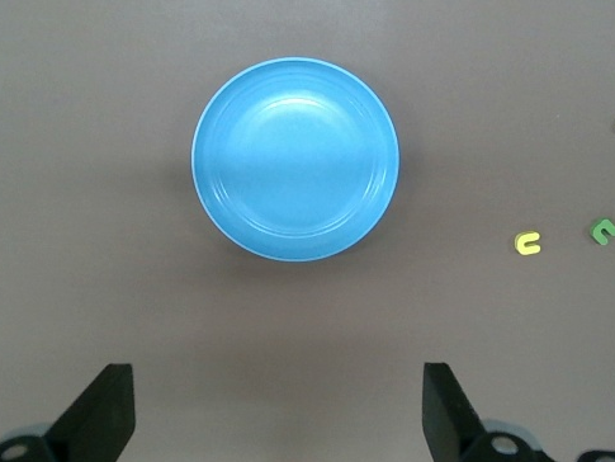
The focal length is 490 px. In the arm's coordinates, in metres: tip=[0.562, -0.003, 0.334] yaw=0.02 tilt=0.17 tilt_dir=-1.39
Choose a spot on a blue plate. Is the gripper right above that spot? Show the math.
Blue plate: pixel (297, 154)
Spot straight below the gripper: (290, 166)
Offset right in the image ≈ 0.007 m
Offset up in the image ≈ 0.011 m
Image right, in the arm's axes = (cos(yaw), sin(yaw)) = (cos(0.02), sin(0.02)) = (1.000, 0.020)
Image up, in the arm's axes = (-sin(yaw), cos(yaw)) = (-0.020, 1.000)
Move = offset right × image right + offset up × image up = 0.007 × (1.000, 0.020) + 0.011 × (-0.020, 1.000) = (0.007, 0.011) m
New position = tip + move = (0.562, -0.003) + (0.007, 0.011) = (0.569, 0.008) m
Length of the move = √(0.007² + 0.011²) = 0.013 m
Lined up (within 0.02 m)? 0.013 < 0.02, so yes
